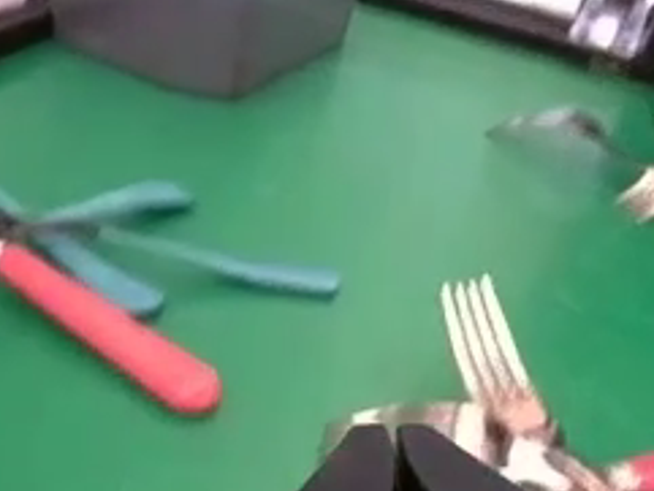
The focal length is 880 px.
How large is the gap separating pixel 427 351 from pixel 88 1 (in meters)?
0.30

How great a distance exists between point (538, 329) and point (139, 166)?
7.78 inches

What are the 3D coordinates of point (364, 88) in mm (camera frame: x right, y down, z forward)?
(23, -96, 554)

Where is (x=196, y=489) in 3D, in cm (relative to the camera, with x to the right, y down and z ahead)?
(-3.9, 7.2, 25.5)

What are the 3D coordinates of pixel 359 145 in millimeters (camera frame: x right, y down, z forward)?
(17, -54, 482)

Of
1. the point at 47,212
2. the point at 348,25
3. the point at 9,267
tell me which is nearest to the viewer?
the point at 9,267

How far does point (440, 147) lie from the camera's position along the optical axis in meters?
0.50

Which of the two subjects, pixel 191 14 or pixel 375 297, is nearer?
pixel 375 297

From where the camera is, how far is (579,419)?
0.31 m

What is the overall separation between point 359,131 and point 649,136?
0.20 m

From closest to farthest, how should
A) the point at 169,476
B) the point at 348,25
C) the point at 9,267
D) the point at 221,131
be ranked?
the point at 169,476, the point at 9,267, the point at 221,131, the point at 348,25

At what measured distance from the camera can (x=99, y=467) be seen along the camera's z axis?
0.25 m

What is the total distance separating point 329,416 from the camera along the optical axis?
29.2 cm

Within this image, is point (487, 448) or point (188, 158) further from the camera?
point (188, 158)

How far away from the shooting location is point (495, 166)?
0.49 meters

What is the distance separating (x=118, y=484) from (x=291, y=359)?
0.279ft

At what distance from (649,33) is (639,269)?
0.30 meters

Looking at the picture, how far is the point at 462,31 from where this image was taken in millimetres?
686

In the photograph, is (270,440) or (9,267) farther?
(9,267)

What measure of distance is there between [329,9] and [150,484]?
1.282 ft

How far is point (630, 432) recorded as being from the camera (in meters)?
0.31

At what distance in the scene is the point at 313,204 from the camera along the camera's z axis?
41.6cm

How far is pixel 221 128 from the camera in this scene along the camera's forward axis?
1.539ft
